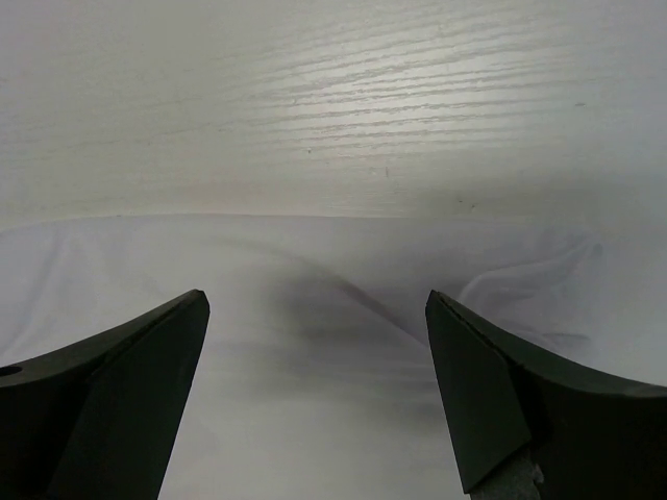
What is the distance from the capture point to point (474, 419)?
0.330 ft

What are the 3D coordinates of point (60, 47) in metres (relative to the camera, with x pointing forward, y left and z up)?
(0.212, 0.143, 0.110)

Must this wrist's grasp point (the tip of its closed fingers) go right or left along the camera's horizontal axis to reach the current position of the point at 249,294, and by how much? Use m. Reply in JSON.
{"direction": "left", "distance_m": 0.039}

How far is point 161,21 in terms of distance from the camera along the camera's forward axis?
195mm

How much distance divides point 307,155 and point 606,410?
16.3 centimetres

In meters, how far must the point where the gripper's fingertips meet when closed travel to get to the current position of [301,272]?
0.060

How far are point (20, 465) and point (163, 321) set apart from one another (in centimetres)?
4.9

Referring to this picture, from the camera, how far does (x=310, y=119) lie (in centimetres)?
18.9

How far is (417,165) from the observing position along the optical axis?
18.2 centimetres

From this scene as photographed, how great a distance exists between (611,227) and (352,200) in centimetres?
11.1

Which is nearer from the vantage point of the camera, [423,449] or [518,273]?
[518,273]

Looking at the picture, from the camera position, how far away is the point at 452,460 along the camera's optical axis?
0.694 ft

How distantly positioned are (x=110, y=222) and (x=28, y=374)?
7.02 inches

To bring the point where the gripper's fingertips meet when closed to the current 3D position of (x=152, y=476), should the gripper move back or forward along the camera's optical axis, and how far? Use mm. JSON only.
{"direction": "back", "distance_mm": 45}

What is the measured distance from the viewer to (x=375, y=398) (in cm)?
21.4

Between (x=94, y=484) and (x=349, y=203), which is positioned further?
(x=349, y=203)

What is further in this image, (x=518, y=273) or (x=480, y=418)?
(x=518, y=273)

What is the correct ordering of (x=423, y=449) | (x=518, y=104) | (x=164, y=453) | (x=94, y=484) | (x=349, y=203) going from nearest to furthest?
(x=94, y=484), (x=164, y=453), (x=518, y=104), (x=349, y=203), (x=423, y=449)

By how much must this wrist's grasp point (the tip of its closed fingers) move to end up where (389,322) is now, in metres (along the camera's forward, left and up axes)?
(0.053, -0.034, -0.016)

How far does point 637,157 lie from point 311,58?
14.2 cm

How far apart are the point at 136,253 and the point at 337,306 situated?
119 millimetres

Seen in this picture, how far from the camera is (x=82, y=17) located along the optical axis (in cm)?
20.5

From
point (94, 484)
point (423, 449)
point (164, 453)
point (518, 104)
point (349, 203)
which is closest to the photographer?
point (94, 484)

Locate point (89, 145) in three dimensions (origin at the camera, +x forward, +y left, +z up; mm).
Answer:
(221, 134, 61)

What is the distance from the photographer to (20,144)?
23.2cm

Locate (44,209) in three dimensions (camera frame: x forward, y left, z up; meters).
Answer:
(0.239, 0.172, 0.028)

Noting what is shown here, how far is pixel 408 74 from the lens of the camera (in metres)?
0.174
